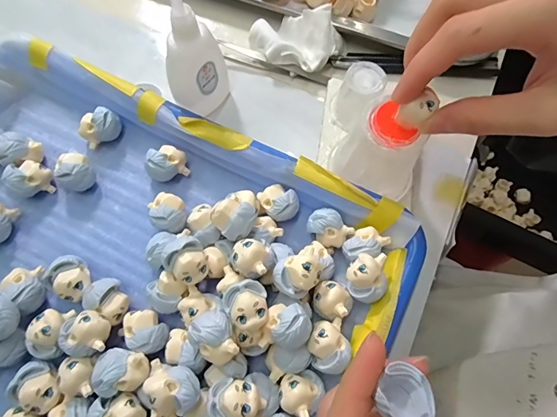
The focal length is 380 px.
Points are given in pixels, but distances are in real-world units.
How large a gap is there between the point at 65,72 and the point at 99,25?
7.1cm

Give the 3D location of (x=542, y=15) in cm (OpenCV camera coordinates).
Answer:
(10.6, -7.8, 15.1)

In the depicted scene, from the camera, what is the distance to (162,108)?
10.15 inches

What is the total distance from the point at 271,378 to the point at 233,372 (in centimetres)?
2.2

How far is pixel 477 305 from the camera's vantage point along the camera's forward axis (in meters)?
0.321

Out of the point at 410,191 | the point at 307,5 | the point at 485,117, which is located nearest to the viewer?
the point at 485,117

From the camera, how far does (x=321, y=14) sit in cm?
28.9

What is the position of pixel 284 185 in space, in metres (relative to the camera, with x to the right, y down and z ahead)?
(0.004, -0.016, 0.255)

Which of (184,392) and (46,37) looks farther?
(46,37)

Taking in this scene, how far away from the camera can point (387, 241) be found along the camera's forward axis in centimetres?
23.9

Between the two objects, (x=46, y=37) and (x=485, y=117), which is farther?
(x=46, y=37)

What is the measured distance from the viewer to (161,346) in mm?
219

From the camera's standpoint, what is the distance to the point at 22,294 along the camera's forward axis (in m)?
0.220

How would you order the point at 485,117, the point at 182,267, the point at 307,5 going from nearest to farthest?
the point at 485,117
the point at 182,267
the point at 307,5

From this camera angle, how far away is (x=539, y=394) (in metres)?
0.222

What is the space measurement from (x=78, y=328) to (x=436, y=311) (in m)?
0.276

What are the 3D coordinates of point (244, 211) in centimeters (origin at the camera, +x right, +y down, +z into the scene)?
(-2.0, 0.2, 21.8)

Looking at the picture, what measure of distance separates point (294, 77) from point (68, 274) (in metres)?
0.217

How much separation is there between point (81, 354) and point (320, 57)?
260 millimetres

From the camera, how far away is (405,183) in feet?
0.881

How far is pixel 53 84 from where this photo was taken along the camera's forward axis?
0.282 meters

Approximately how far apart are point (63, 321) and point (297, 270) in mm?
137
